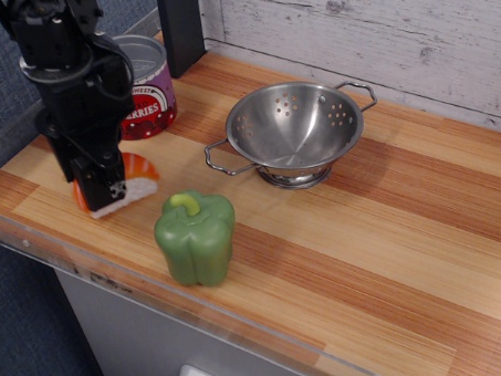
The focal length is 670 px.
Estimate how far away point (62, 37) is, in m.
0.367
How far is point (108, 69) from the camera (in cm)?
40.2
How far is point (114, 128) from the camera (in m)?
0.418
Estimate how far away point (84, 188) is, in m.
0.433
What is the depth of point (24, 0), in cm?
37.0
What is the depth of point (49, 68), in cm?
38.3
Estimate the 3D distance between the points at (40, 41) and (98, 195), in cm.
11.5
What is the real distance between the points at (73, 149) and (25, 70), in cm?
9.1
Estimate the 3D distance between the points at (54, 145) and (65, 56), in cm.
9.4
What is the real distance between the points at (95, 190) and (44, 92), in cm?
6.8
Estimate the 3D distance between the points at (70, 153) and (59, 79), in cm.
9.7
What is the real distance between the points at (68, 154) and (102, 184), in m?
0.052
